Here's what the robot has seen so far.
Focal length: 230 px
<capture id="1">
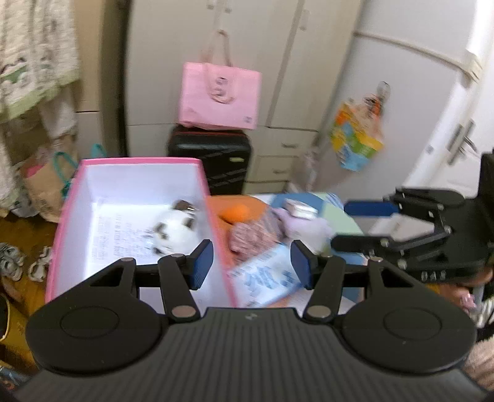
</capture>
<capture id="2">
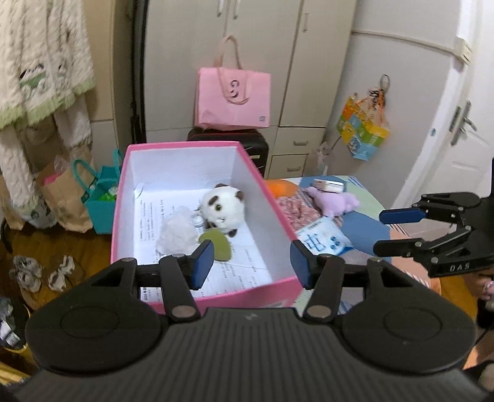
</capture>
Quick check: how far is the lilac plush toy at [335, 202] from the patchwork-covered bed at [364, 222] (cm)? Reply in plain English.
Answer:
About 9 cm apart.
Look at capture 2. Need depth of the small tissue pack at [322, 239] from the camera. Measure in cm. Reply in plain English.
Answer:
Close to 35 cm.
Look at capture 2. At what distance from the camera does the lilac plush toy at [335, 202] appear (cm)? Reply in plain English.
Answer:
About 46 cm.
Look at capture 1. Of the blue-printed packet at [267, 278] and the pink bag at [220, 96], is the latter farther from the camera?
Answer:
yes
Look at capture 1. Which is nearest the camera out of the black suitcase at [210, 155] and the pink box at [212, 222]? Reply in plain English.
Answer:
the pink box
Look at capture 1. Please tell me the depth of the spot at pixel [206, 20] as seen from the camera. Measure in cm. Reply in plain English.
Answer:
About 73 cm.
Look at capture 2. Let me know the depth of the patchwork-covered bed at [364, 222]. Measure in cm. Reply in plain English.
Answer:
Depth: 47 cm.
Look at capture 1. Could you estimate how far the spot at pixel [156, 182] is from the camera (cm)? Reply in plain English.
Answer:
Looks like 38 cm.
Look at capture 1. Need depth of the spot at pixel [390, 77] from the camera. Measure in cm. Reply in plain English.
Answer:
Close to 79 cm.
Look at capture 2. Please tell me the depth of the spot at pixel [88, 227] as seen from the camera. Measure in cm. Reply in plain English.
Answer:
88 cm from the camera.
